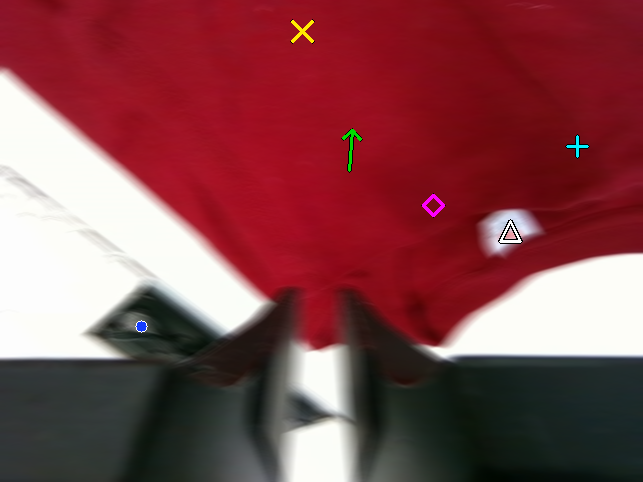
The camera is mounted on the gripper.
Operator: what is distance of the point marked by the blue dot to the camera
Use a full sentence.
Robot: The distance from the camera to the point marked by the blue dot is 12.3 inches.
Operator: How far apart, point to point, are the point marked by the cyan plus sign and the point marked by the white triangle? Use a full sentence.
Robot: Between the point marked by the cyan plus sign and the point marked by the white triangle, the distance is 2.3 inches.
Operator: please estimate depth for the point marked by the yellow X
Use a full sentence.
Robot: The point marked by the yellow X appears at a camera distance of 6.2 inches.
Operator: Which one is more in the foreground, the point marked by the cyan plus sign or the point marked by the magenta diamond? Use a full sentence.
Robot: Of the point marked by the cyan plus sign and the point marked by the magenta diamond, the lower depth value goes to the point marked by the cyan plus sign.
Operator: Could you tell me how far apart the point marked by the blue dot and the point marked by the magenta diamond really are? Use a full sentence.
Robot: Measured point to point, the point marked by the blue dot and the point marked by the magenta diamond are 9.6 inches apart.
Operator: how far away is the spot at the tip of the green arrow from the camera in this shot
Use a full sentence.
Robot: As far as I can tell, the spot at the tip of the green arrow is 7.2 inches from the camera.
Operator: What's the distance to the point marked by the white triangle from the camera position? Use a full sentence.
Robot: Seen from the camera, the point marked by the white triangle lies at a depth of 8.0 inches.
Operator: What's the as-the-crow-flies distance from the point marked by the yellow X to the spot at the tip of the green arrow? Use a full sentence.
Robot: A straight line from the point marked by the yellow X to the spot at the tip of the green arrow would be 1.9 inches long.
